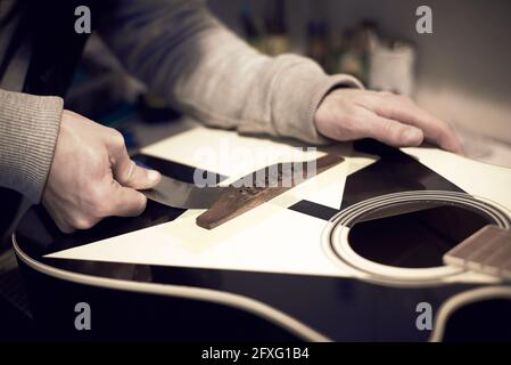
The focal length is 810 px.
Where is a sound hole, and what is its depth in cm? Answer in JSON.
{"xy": [414, 234], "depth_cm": 60.2}
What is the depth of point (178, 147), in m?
0.773
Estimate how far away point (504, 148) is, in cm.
84.2
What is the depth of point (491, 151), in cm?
83.2
